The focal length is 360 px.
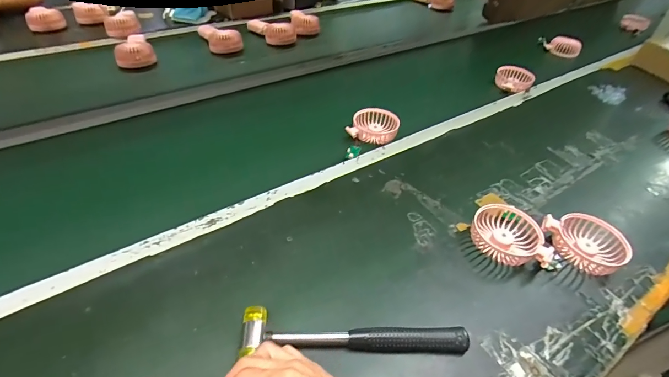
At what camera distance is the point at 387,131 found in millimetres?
703

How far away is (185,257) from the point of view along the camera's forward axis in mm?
447

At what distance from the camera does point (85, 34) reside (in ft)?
3.51

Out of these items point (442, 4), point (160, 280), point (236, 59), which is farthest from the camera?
point (442, 4)

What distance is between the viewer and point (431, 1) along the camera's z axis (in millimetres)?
1420

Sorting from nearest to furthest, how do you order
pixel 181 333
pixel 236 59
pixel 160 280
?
pixel 181 333 < pixel 160 280 < pixel 236 59

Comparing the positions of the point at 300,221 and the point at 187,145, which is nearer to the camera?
the point at 300,221

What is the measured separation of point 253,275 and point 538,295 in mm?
361

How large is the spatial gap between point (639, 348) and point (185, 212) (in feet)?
4.03

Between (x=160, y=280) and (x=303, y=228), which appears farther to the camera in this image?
(x=303, y=228)

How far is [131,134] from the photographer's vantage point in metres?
0.80

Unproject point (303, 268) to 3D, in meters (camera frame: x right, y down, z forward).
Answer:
(-0.039, 0.100, 0.450)

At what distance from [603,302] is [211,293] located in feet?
1.59

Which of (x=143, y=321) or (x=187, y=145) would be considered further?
(x=187, y=145)

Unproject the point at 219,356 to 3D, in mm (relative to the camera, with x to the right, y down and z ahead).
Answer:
(-118, 171, 368)

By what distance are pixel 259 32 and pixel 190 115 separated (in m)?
0.38

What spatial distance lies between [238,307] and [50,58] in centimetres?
91.8

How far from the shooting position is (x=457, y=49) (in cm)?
138.1

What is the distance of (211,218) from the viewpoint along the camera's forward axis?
0.51 metres

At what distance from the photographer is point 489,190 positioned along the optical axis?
23.32 inches

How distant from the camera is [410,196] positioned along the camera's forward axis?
0.56 m

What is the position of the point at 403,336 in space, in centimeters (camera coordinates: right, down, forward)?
(7.3, 15.7, 38.4)

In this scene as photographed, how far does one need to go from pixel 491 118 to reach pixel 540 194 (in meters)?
0.21
